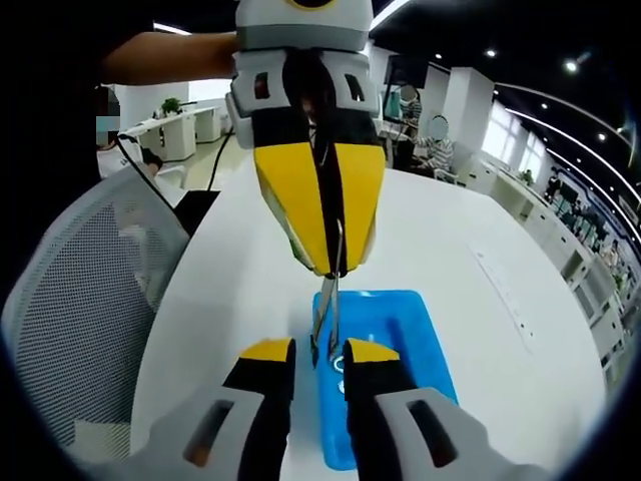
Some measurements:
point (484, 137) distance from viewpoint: 3083 millimetres
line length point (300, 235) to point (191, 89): 5055 millimetres
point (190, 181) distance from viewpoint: 2012 millimetres
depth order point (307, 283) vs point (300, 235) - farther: Point (307, 283)
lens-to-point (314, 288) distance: 275 millimetres
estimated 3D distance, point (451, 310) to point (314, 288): 212 millimetres
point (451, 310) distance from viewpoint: 271 millimetres
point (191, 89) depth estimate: 2870 millimetres
